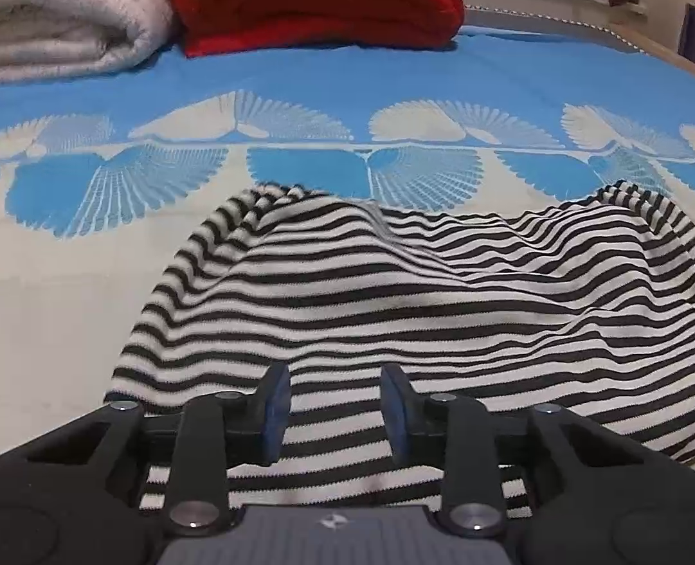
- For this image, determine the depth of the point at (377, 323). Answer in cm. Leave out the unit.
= 29.4
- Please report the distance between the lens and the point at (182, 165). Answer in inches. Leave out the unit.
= 19.4
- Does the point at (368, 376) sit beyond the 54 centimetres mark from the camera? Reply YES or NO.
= NO
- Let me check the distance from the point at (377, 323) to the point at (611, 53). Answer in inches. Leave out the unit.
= 50.4
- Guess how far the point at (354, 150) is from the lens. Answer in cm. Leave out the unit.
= 54.1
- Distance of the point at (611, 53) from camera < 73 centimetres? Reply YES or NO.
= NO
